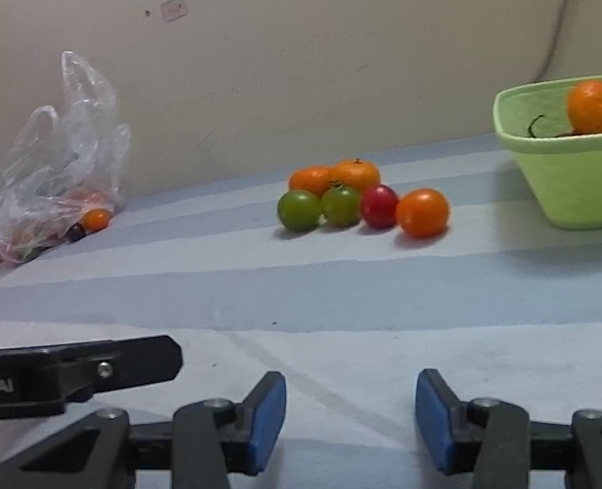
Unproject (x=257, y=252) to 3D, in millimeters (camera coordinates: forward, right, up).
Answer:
(321, -29, -5)

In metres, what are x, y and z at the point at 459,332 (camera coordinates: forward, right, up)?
(0.183, 0.062, -0.035)

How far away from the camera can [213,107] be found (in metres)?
0.54

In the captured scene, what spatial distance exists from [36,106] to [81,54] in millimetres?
139

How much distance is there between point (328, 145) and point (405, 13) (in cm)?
16.6

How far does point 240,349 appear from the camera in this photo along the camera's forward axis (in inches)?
8.86

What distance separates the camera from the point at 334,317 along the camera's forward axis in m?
0.22

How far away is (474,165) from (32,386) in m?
0.33

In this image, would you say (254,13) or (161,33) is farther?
(161,33)

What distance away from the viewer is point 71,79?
0.57 meters

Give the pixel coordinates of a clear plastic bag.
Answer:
(61, 170)

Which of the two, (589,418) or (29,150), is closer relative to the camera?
(589,418)

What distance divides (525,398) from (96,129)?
0.59m

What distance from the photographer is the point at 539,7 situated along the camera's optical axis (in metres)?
0.36

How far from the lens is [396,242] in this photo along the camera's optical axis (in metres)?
0.27

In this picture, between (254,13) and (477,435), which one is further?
(254,13)

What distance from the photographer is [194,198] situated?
534mm

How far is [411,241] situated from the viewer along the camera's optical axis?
10.46 inches
